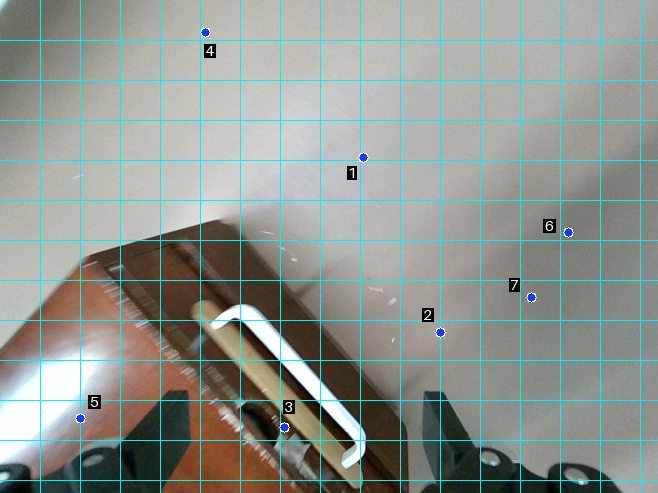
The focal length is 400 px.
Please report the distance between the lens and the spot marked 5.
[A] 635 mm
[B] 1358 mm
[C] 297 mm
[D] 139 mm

[C]

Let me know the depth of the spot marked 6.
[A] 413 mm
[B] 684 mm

[A]

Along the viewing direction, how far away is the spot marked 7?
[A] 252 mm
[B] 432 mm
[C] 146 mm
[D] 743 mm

[B]

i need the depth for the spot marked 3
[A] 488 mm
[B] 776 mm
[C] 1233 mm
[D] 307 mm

[D]

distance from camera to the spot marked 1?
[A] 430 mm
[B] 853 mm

[A]

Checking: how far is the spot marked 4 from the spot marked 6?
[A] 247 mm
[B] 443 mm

[B]

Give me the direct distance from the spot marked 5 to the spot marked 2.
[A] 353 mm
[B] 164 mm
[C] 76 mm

[A]

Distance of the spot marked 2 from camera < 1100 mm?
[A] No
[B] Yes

[B]

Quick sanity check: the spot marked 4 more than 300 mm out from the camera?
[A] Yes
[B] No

[A]

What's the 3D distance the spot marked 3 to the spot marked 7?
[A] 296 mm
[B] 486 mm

[A]

